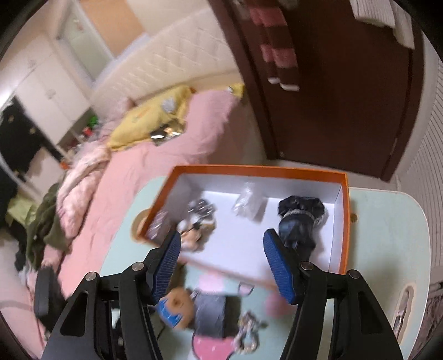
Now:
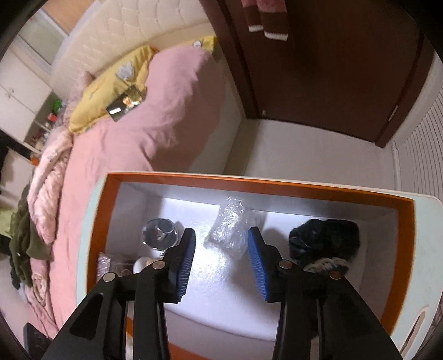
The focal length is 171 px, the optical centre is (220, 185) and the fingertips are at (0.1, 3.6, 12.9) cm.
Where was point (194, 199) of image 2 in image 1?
[225, 190]
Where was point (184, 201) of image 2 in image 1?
[217, 192]
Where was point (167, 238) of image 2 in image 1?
[202, 210]
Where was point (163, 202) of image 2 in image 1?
[202, 193]
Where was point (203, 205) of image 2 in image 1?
[230, 194]
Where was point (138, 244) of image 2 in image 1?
[182, 214]
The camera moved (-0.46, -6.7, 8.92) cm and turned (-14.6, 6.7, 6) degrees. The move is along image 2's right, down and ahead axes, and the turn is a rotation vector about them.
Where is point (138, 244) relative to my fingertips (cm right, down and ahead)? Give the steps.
In image 1: (182, 214)
Lens distortion: too large to triangulate
Estimated depth ≈ 18.8 cm
Right of the camera ≈ -10.3 cm
Down from the camera ≈ 7.4 cm
From the fingertips = (right, down, depth) - fingertips = (-10.3, 7.4, 18.8) - (0.1, 3.6, 12.9) = (-10.4, 3.8, 5.9) cm
Would the fingertips close on that exact spot? no
